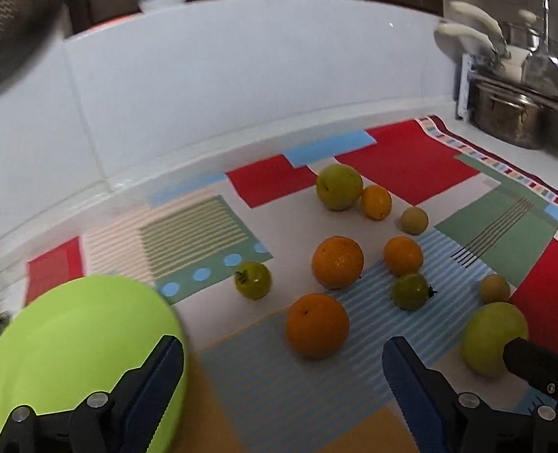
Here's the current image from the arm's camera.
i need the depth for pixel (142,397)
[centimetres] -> 7.2 centimetres
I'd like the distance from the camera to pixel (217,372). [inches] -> 7.3 inches
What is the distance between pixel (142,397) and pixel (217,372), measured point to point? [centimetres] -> 12.2 centimetres
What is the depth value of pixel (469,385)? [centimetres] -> 15.1 centimetres
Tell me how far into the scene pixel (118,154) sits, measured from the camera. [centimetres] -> 33.0 centimetres
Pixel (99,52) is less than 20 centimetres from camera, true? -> no
